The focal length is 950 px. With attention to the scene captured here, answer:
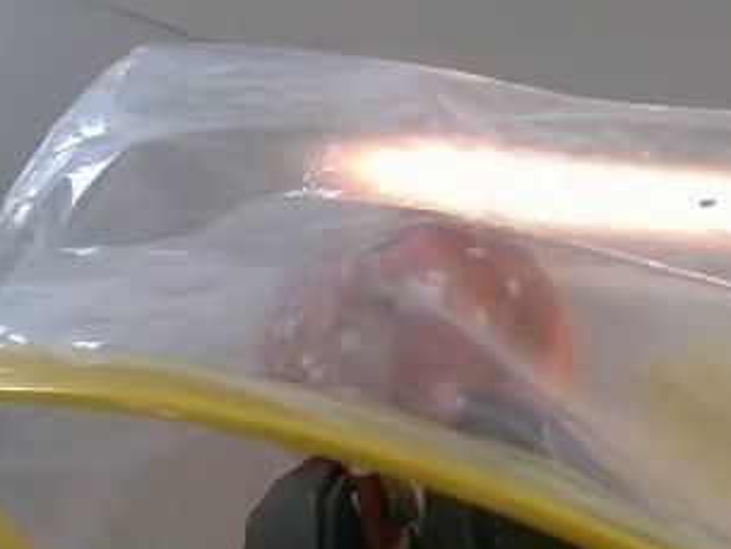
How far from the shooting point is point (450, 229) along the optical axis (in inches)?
4.04

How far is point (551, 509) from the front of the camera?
0.212 feet

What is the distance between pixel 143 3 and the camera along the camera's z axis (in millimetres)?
344

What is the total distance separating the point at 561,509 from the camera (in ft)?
0.21
